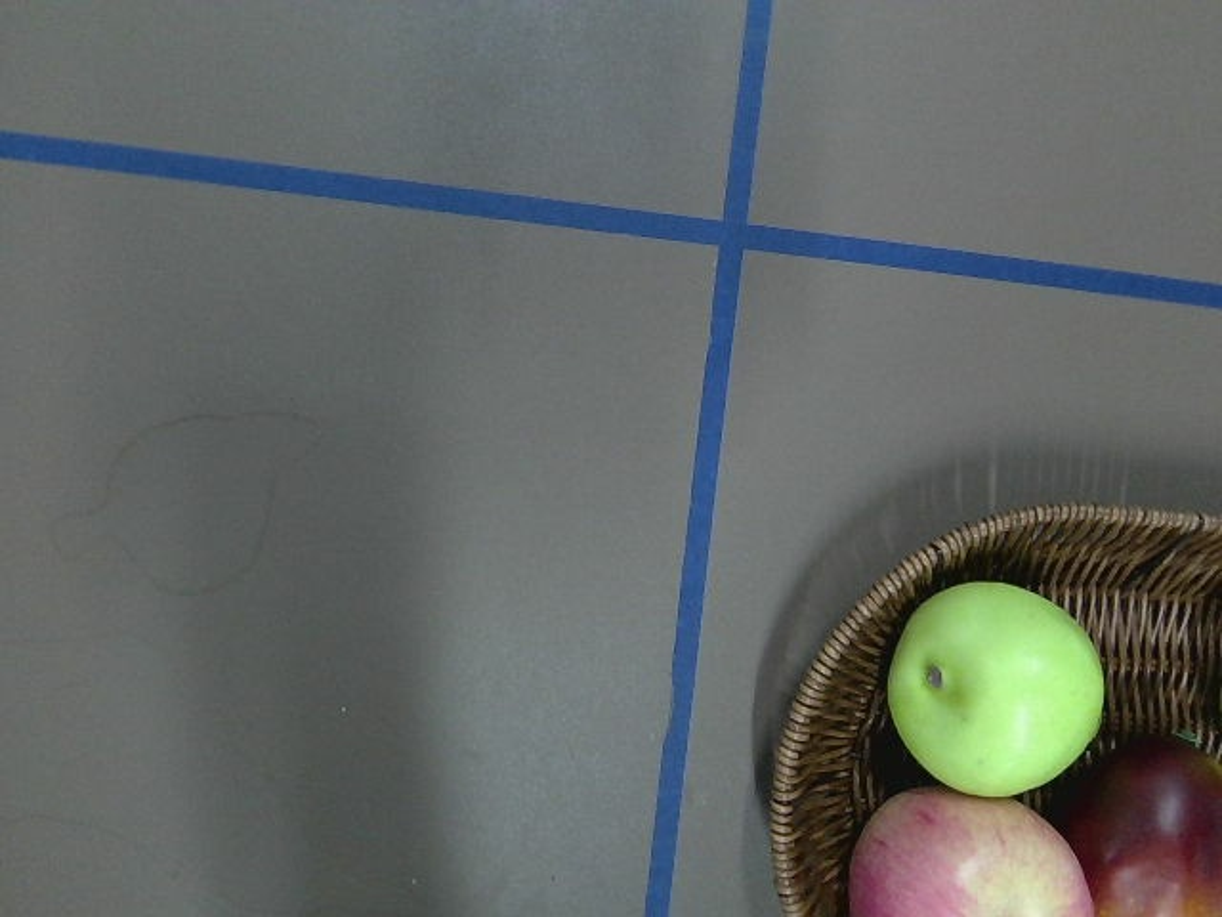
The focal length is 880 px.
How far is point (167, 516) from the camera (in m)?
0.338
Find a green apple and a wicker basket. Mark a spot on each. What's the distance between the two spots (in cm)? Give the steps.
Green apple: pixel (995, 679), depth ~ 29.9 cm
Wicker basket: pixel (1131, 572), depth ~ 35.8 cm
Gap across the image ~ 8.6 cm
Depth gap = 35.8 - 29.9 = 5.9 cm
Distance = sqrt(gap across the image**2 + depth gap**2) = sqrt(8.6**2 + 5.9**2) = 10.4 cm
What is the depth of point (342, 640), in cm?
34.6
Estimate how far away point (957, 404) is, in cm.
36.3
